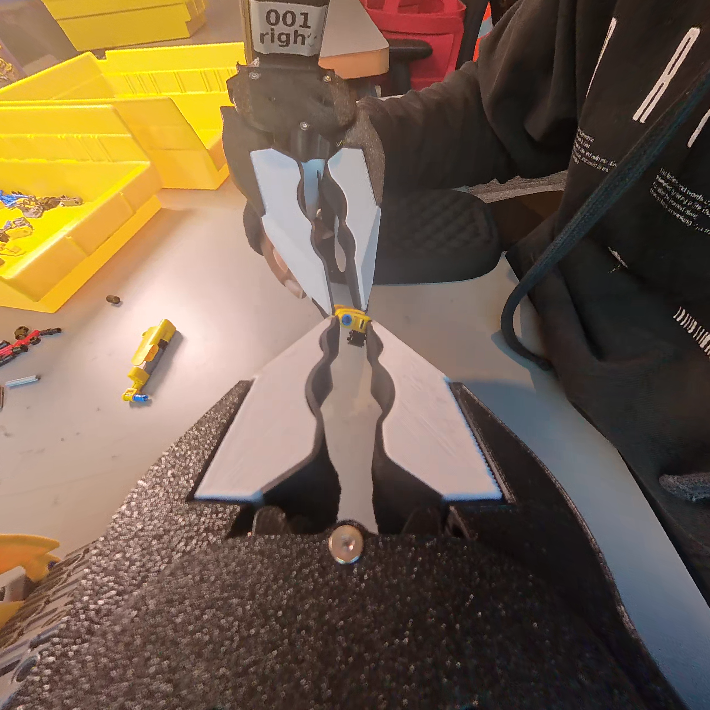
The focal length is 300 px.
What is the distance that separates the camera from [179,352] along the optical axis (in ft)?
0.818

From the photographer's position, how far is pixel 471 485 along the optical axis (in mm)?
66

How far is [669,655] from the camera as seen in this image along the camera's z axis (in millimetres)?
130

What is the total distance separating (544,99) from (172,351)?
1.255ft

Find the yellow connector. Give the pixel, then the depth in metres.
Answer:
(351, 318), 0.143 metres

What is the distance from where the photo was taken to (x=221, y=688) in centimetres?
3.8

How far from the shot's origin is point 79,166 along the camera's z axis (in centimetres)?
36.2

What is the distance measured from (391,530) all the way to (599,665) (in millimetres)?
138

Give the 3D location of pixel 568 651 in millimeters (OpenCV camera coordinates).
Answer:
(29, 41, 41)

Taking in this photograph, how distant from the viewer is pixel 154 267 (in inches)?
12.45

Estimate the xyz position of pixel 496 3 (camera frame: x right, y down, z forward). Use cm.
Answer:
(98.7, -246.2, 208.4)

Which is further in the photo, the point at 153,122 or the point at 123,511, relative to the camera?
the point at 153,122

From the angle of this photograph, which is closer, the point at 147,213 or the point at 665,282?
the point at 665,282

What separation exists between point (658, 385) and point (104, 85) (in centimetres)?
79.2

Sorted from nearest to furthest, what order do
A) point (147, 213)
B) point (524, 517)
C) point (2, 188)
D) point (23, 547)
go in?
point (524, 517) < point (23, 547) < point (147, 213) < point (2, 188)

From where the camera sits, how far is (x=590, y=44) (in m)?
0.205

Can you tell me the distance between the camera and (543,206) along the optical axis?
395mm

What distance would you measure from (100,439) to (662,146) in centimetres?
36.4
